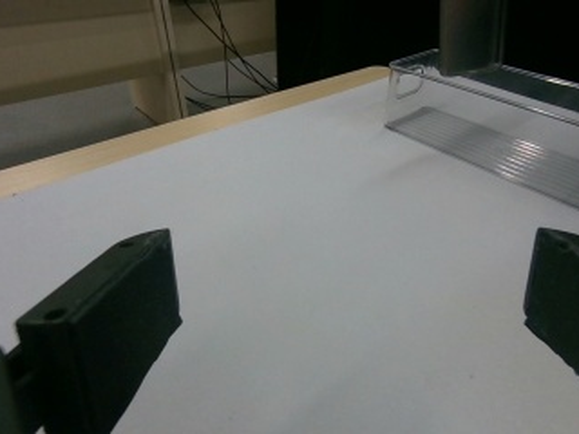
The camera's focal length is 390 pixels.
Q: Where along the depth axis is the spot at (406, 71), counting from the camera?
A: 41.5 cm.
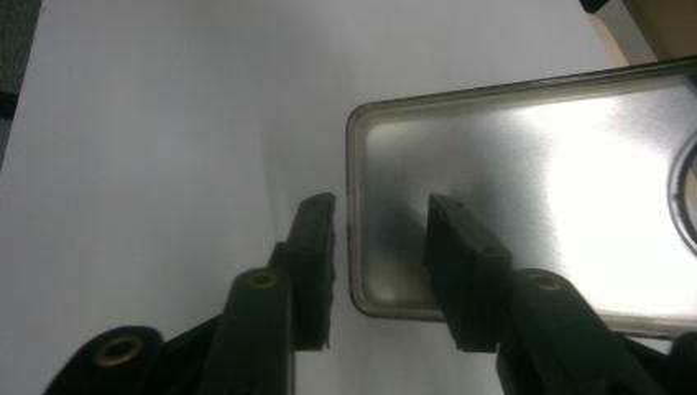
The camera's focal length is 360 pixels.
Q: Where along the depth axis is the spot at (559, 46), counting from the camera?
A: 36.4 cm.
